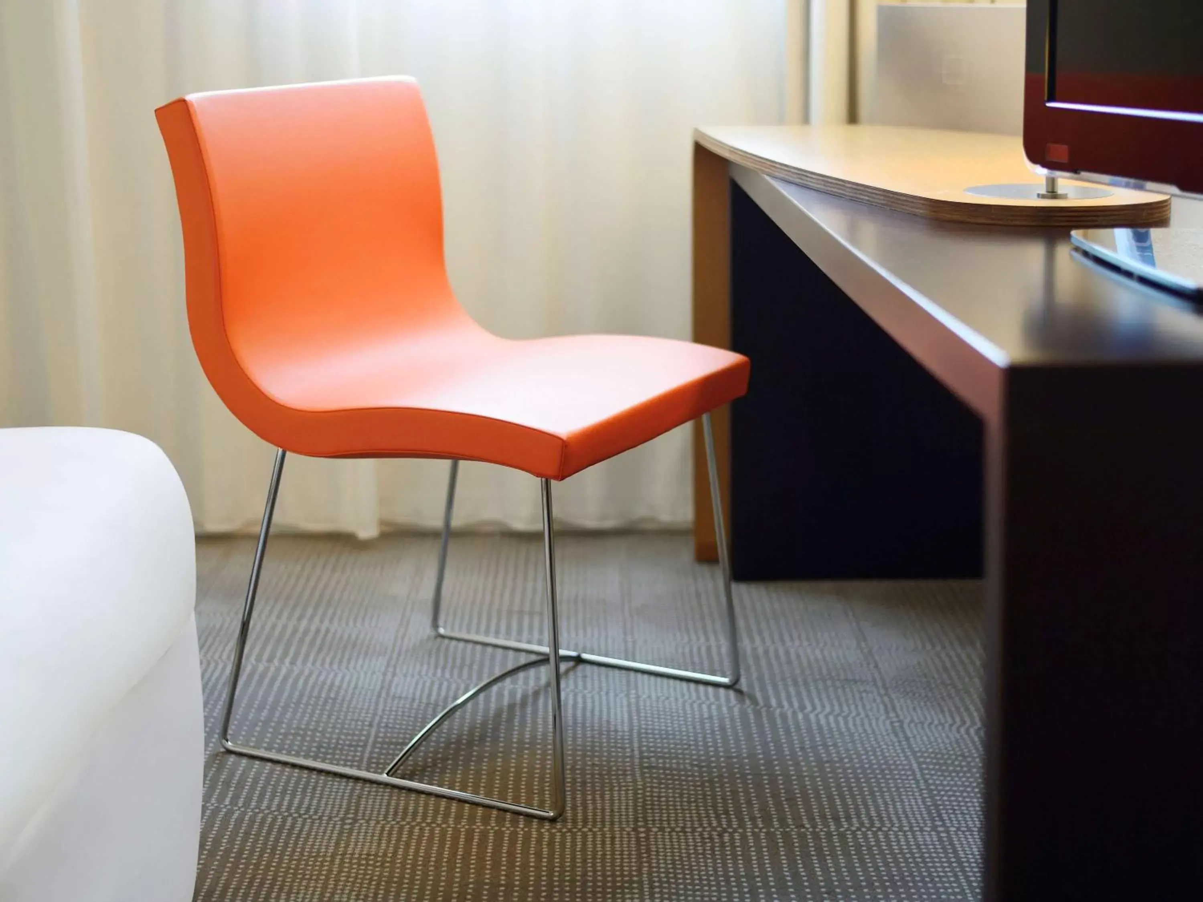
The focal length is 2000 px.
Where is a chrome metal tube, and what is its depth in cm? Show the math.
Pixel: (553, 662)
Edges: (546, 479), (558, 816)
Size in pixels = √((558 - 546)² + (816 - 479)²) = 337 px
Real size ≈ 40.5 cm
Depth = focal length × real size / size in pixels = 2000 × 40.5 / 337 = 240.4 cm
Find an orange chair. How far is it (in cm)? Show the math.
Pixel: (396, 337)
Edges: (197, 96), (727, 686)
Size in pixels = √((727 - 197)² + (686 - 96)²) = 793 px
Real size ≈ 100.6 cm
Depth = focal length × real size / size in pixels = 2000 × 100.6 / 793 = 253.7 cm
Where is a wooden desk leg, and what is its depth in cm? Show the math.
Pixel: (711, 328)
Edges: (707, 559), (711, 155)
Size in pixels = √((711 - 707)² + (559 - 155)²) = 404 px
Real size ≈ 64.8 cm
Depth = focal length × real size / size in pixels = 2000 × 64.8 / 404 = 320.8 cm
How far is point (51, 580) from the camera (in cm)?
178.8
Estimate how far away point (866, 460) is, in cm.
319.5
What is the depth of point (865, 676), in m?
2.849
